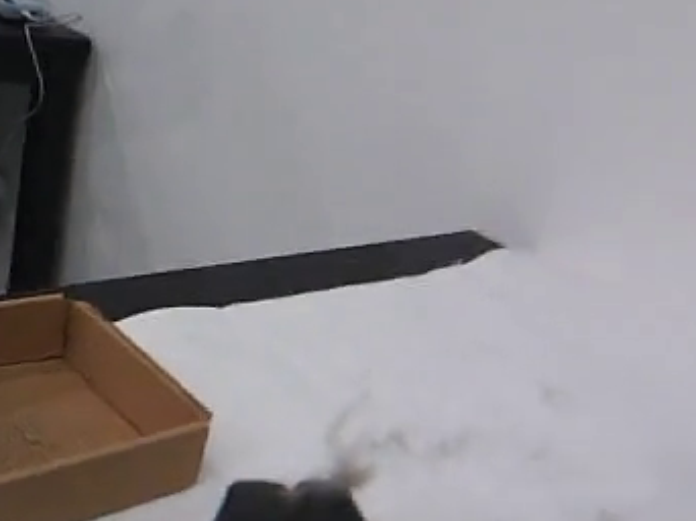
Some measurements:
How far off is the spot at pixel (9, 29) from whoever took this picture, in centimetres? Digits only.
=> 139.5
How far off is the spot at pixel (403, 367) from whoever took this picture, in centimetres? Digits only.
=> 68.1
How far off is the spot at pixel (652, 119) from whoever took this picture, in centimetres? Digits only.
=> 82.7
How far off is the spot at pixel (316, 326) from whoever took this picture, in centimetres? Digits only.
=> 70.7
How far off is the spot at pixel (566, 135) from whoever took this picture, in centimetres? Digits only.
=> 88.5
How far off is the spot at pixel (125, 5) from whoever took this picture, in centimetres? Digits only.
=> 134.2
